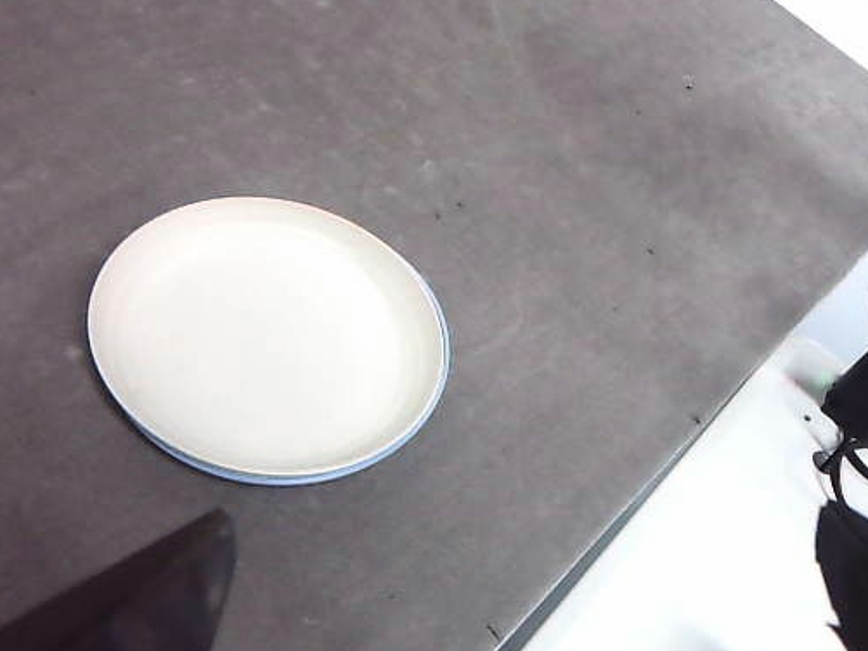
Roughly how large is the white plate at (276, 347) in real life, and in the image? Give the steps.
True size ≈ 20.9 cm
Opposite edges: (90, 341), (447, 341)
Apparent size = 447 - 90 = 357 px
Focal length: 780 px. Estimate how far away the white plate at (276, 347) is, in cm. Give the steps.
Distance = focal length * true size / apparent size = 780 * 20.9 / 357 = 45.7 cm
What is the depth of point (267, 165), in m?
0.585
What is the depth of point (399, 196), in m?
0.609
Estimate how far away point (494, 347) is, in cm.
55.3
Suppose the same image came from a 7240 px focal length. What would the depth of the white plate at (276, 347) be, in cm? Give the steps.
Distance = focal length * true size / apparent size = 7240 * 20.9 / 357 = 423.9 cm
